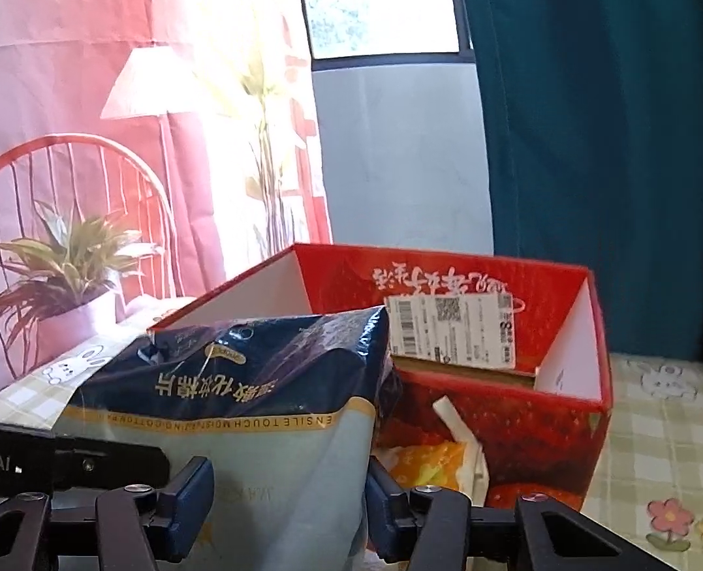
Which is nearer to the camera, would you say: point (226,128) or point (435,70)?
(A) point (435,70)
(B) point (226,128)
(B)

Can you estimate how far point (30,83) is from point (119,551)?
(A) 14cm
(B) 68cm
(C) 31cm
(B)

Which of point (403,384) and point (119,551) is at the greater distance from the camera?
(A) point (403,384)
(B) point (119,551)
(A)

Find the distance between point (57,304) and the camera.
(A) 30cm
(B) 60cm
(B)

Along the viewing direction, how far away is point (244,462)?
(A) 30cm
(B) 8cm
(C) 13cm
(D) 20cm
(C)

